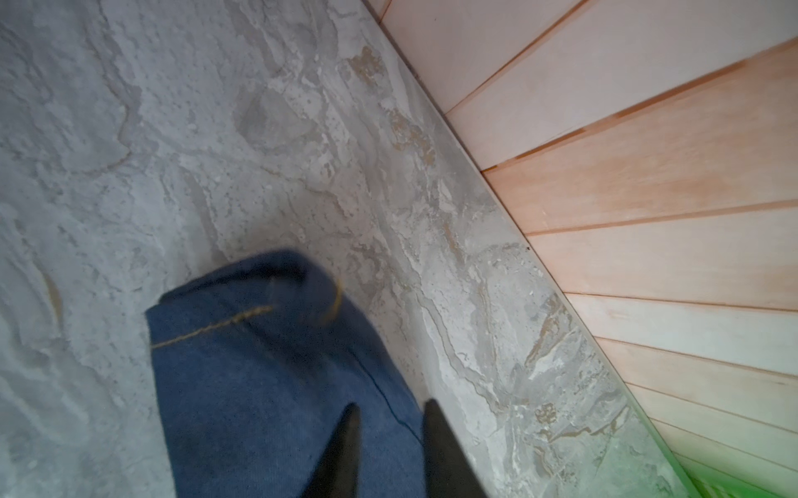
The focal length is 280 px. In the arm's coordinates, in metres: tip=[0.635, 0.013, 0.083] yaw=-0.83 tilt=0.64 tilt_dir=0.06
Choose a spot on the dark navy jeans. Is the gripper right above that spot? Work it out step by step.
Dark navy jeans: pixel (247, 379)
Going straight down, the gripper lands at: (341, 364)
Error right in the image: about -0.043 m
Error up in the image: about 0.000 m
Image right, in the arm's axes = (cos(yaw), sin(yaw)) = (cos(-0.83), sin(-0.83)) = (0.675, -0.738)
Image up, in the arm's axes = (-sin(yaw), cos(yaw)) = (0.738, 0.675)
Move = error right * image right + error up * image up = -0.043 * (0.675, -0.738) + 0.000 * (0.738, 0.675) = (-0.029, 0.032) m
Goal = tip + move = (0.635, 0.013) + (-0.029, 0.032) = (0.606, 0.045) m
Distance to move = sqrt((-0.029)^2 + 0.032^2) = 0.043 m
Lined up (within 0.02 m)? 0.043 >= 0.02, so no
